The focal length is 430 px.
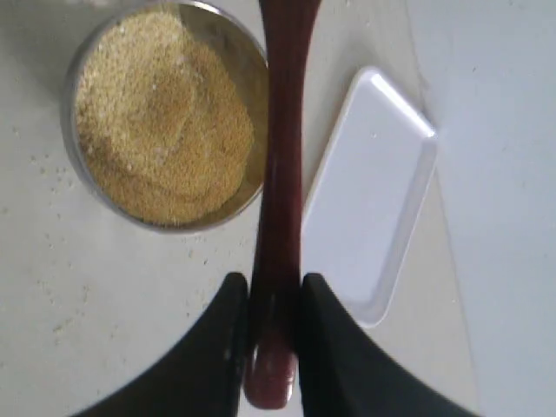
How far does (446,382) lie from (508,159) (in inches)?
15.62

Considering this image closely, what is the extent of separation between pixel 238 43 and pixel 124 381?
0.25m

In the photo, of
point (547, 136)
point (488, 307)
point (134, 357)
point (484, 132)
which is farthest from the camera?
point (488, 307)

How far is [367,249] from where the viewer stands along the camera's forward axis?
1.605 ft

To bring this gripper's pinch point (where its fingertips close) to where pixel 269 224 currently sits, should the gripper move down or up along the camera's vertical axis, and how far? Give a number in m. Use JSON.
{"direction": "up", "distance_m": 0.023}

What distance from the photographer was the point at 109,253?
291mm

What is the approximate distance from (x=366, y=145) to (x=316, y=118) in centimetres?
8.2

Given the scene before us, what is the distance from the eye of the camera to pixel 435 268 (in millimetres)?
610

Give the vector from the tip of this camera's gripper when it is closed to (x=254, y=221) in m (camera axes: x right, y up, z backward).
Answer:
(-0.018, 0.004, -0.253)

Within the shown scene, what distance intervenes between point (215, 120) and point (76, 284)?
0.14m

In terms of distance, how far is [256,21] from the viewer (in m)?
0.34

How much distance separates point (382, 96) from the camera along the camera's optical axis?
465mm

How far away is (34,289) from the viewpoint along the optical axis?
0.26 m

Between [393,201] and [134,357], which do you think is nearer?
[134,357]

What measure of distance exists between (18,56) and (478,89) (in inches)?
16.96

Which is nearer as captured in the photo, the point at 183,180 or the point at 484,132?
the point at 183,180

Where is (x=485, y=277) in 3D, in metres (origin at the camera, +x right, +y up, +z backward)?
(0.299, -0.125, -0.619)

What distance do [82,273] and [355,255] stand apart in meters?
0.29

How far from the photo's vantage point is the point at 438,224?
1.962ft

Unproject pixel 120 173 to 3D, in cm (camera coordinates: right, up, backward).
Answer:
(-8.8, 0.9, -24.1)

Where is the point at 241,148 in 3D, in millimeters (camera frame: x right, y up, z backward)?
(-24, 29, -301)

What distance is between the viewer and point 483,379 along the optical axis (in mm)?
760

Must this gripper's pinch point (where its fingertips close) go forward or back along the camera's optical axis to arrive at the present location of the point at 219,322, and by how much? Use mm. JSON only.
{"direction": "back", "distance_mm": 32}

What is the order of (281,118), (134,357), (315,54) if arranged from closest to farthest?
(281,118)
(134,357)
(315,54)

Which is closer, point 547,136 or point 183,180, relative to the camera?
point 183,180

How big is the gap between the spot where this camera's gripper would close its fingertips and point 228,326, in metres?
0.04

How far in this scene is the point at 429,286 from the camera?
605mm
